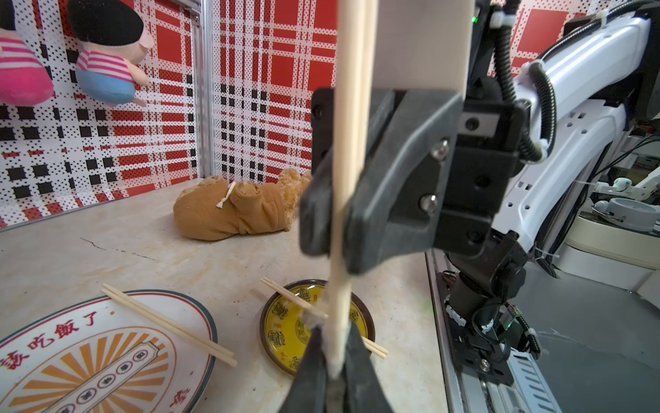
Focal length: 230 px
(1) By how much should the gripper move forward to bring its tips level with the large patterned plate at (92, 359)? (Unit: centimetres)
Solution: The large patterned plate at (92, 359) is 8.2 cm ahead.
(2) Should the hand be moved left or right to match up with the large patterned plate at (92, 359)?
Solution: From what I can see, left.
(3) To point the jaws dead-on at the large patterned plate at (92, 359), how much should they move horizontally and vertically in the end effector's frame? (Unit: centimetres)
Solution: The in-plane displacement from the gripper axis to the large patterned plate at (92, 359) amounts to 24.5 cm to the left and 15.0 cm down.
